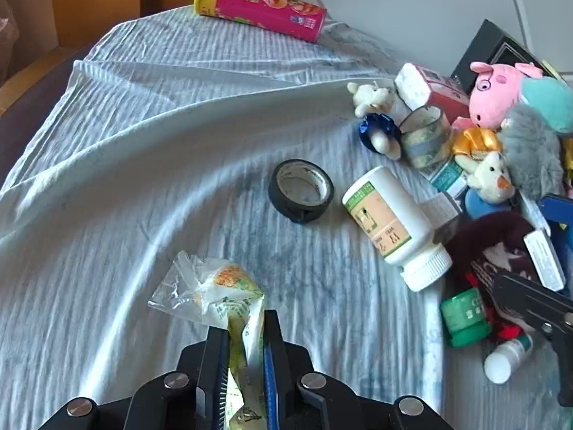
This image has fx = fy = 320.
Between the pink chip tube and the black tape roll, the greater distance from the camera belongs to the pink chip tube.
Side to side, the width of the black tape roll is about 56mm.
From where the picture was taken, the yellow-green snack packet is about 103mm away.
